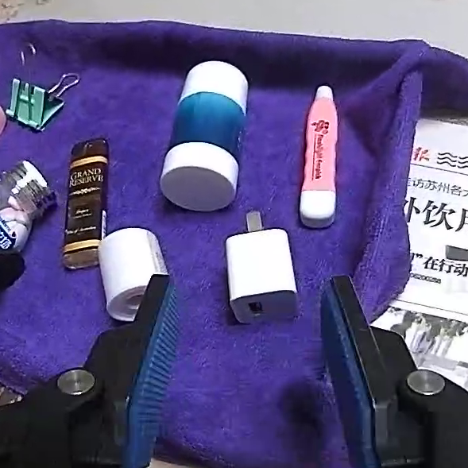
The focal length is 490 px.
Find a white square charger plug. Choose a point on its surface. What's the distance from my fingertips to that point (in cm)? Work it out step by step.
Where the fingertips would meet: pixel (253, 301), depth: about 12.9 cm
White square charger plug: pixel (260, 276), depth: about 18.4 cm
Forward = object depth - fingertip depth = 18.4 - 12.9 = 5.5 cm
Right of the fingertips: about 0.3 cm
Down from the fingertips: about 0.5 cm
Straight-line distance = sqrt(forward^2 + right^2 + down^2) = sqrt(5.5^2 + 0.3^2 + 0.5^2) = 5.5 cm
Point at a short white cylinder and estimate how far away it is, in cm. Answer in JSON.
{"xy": [133, 270], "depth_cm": 19.4}
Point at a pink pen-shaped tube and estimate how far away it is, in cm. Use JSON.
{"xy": [323, 156], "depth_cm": 23.7}
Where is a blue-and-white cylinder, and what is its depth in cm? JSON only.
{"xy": [204, 135], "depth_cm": 22.8}
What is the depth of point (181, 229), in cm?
23.6
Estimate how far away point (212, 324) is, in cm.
20.2
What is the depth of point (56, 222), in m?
0.252
